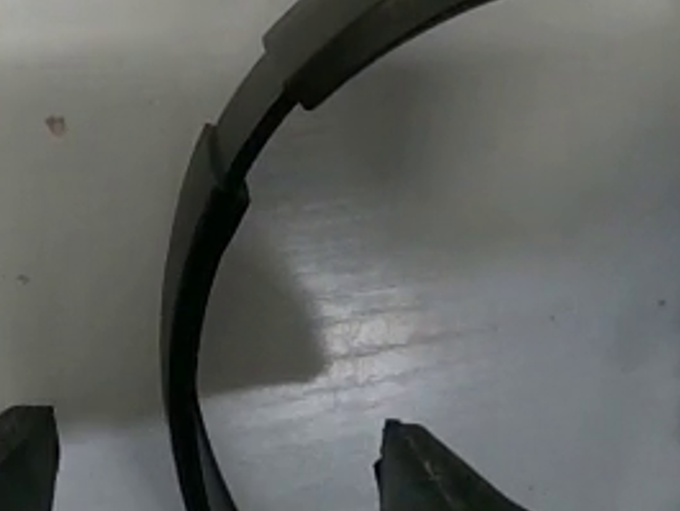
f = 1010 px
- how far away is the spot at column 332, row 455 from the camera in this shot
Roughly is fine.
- That's 172 mm.
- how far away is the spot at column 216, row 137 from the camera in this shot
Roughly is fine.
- That's 140 mm.
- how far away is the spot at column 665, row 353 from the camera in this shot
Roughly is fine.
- That's 191 mm.
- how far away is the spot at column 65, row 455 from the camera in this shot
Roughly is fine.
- That's 154 mm.
